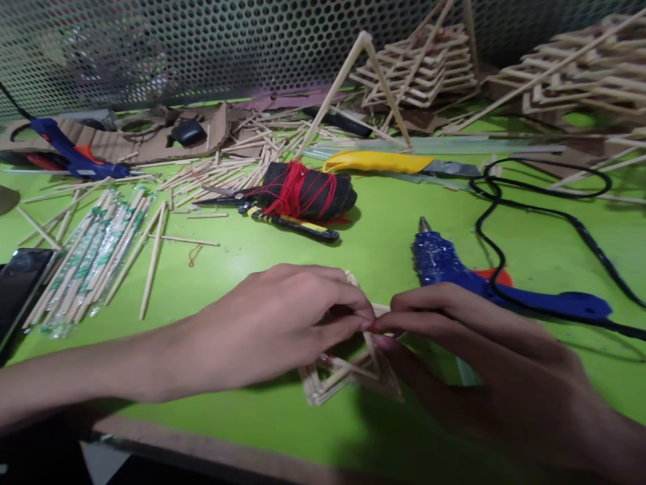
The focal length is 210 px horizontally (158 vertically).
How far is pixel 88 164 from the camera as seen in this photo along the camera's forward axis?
0.230 m

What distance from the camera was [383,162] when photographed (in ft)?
0.918

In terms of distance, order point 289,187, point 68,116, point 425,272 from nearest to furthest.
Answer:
1. point 289,187
2. point 425,272
3. point 68,116

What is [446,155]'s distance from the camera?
302 millimetres

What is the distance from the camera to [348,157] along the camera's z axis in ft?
0.907

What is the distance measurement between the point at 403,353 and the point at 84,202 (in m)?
0.467

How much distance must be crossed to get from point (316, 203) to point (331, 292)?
130 mm

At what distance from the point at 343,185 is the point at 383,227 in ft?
0.276

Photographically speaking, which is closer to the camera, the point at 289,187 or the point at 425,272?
the point at 289,187

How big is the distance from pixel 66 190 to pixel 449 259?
54.2 cm

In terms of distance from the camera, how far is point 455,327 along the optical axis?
13.7 centimetres

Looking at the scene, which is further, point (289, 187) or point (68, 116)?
point (68, 116)

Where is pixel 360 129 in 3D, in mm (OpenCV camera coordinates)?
(48, -205, 314)

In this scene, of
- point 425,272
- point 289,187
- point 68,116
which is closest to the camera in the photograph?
point 289,187

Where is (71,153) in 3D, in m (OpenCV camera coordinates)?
(-0.365, -0.177, 0.215)

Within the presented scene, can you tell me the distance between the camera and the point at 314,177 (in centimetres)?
20.8

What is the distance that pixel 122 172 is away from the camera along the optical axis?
0.250 metres

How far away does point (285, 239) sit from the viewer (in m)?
0.251

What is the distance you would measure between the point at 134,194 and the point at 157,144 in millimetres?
132

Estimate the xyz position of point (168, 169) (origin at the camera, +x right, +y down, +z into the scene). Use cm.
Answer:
(-24.0, -15.7, 28.0)

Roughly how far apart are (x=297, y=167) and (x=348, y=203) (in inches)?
2.73

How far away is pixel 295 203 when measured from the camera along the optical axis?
20.8 centimetres
